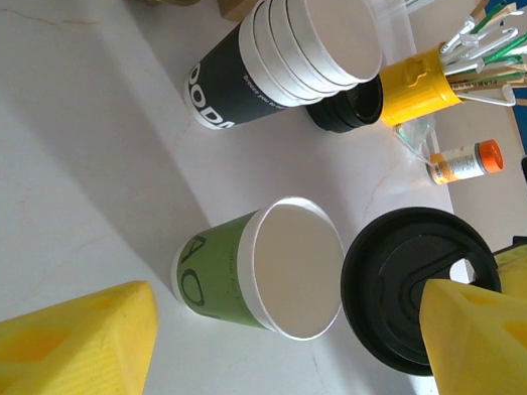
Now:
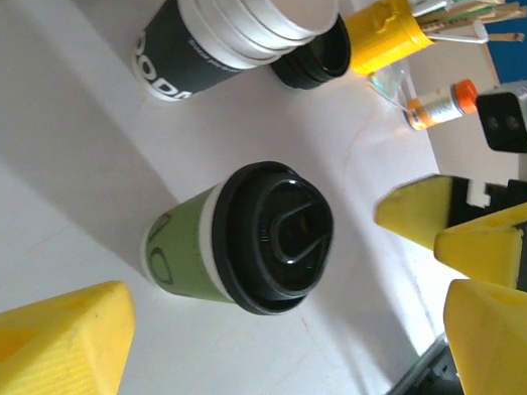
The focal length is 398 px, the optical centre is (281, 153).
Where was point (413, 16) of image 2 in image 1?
[444, 75]
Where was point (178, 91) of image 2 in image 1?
[223, 120]
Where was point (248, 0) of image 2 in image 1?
[304, 45]
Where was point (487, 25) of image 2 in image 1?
[515, 90]
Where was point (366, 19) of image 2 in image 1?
[398, 73]
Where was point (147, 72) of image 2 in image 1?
[198, 99]
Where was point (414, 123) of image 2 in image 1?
[436, 177]
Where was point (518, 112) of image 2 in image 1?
moved
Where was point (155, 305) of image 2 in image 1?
[178, 322]
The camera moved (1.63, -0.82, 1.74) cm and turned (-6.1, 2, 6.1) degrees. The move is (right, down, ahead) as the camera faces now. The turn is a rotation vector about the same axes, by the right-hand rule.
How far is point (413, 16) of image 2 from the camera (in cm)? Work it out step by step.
Match in image 1: (444, 75)
Lens distortion: small
Without the rotation = (444, 75) rotated by (6.1, -2, -6.1) degrees = (421, 15)
Shift in x = 421 − 413 = 8 px, too small to triangulate
Estimated depth ≈ 49.6 cm
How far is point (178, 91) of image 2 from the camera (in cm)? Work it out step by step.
Match in image 1: (223, 120)
Lens distortion: small
Without the rotation = (223, 120) rotated by (6.1, -2, -6.1) degrees = (202, 84)
Shift in x = 202 − 178 = 24 px
Pixels from centre = 202 − 281 = -79 px
Depth = (focal length × move right − pixels from centre × move ahead) / shift = (398 × 1.63 − (-79) × 1.74) / 24 = (648.74 − (-137.46)) / 24 = 786.2 / 24 = 32.8 cm
